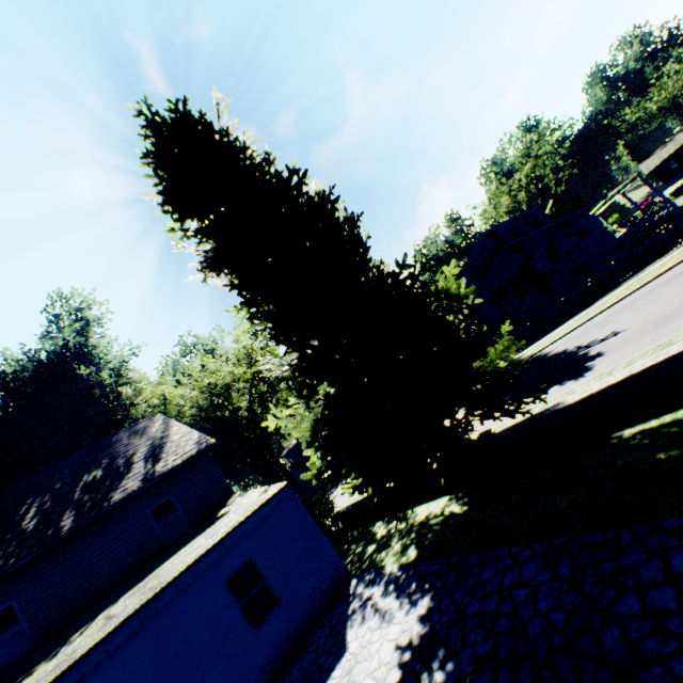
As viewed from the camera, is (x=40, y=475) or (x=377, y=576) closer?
(x=377, y=576)

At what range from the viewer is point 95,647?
7.54 meters

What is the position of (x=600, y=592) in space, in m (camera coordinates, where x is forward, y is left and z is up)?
(4.31, -3.27, -3.17)

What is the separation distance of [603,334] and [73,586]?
838 inches

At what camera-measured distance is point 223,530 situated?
10.2 m

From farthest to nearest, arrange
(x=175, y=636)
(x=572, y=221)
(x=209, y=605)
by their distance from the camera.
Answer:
(x=572, y=221) > (x=209, y=605) > (x=175, y=636)

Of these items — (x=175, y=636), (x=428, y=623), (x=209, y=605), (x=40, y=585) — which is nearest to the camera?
(x=428, y=623)

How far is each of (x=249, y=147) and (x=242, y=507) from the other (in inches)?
468

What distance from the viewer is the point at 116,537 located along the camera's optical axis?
41.4 feet

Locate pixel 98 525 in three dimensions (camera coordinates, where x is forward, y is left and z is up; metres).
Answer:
(12.57, 8.94, -6.78)

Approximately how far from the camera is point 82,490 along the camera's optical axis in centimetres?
1417

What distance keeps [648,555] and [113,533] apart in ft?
50.8

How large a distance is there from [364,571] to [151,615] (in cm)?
567

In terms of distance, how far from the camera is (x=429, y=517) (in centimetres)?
1030

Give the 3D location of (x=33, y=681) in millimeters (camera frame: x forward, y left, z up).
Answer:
(7512, 6772, -7477)

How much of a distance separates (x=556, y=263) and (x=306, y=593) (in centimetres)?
2622

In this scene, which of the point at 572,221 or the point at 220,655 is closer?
the point at 220,655

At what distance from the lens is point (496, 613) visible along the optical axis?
206 inches

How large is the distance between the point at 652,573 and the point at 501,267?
25900mm

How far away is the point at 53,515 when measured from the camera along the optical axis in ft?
42.3

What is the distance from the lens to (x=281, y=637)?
916cm

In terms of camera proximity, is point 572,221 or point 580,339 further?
point 572,221

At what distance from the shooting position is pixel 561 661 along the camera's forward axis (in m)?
3.93
